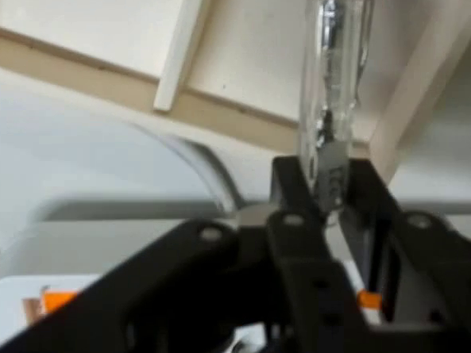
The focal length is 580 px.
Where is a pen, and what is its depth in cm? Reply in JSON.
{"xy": [330, 51], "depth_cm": 15.6}
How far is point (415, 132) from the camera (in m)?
0.228
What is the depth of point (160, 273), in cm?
10.7
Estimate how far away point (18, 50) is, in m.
0.229
